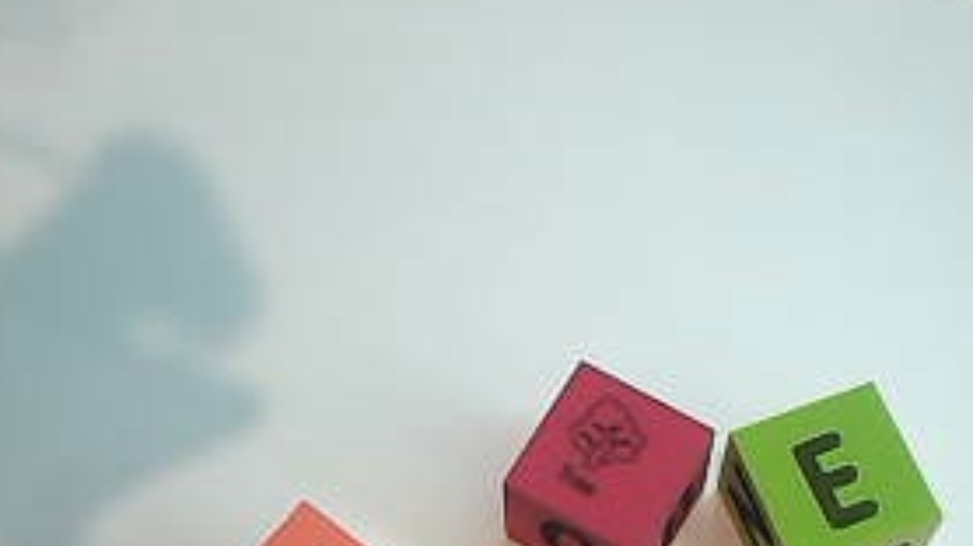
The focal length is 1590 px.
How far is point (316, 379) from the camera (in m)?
0.573
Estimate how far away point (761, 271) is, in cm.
59.0
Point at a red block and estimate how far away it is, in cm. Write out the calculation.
Position in the image: (603, 484)
Edges: (533, 439), (682, 524)
Span in pixels = sqrt((682 - 533)**2 + (524 - 439)**2) = 172 px
True span ~ 5.4 cm
Distance = focal length * true span / span in pixels = 1590 * 5.4 / 172 = 49.9 cm
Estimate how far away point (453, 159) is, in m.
0.614
